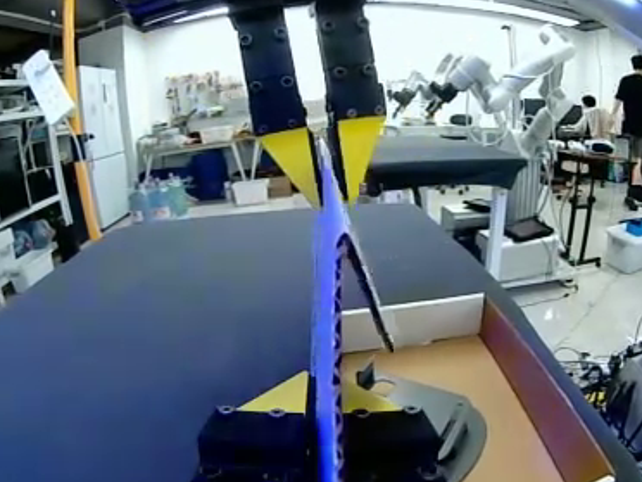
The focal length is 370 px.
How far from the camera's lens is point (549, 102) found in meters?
1.423

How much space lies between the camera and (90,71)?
10.784ft

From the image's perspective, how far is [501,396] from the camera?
0.717ft

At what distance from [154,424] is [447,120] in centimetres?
454.2

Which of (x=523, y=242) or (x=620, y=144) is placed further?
(x=620, y=144)

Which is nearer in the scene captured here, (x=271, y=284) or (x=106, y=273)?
(x=271, y=284)

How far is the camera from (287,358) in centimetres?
28.9

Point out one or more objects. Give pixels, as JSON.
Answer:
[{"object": "stand", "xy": [430, 417]}, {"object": "lid", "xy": [328, 322]}]

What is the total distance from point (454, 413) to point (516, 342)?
77mm

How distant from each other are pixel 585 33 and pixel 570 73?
855 millimetres

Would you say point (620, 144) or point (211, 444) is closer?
point (211, 444)

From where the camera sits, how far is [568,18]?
3.977 m

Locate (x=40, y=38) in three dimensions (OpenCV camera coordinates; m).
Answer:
(-3.591, -2.599, 3.080)

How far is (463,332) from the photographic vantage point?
288 millimetres

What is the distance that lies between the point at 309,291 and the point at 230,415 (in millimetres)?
318

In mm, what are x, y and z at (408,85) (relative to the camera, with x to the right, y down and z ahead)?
(540, -964, 2073)

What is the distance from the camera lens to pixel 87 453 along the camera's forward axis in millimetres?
183

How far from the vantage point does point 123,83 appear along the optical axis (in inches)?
154.48
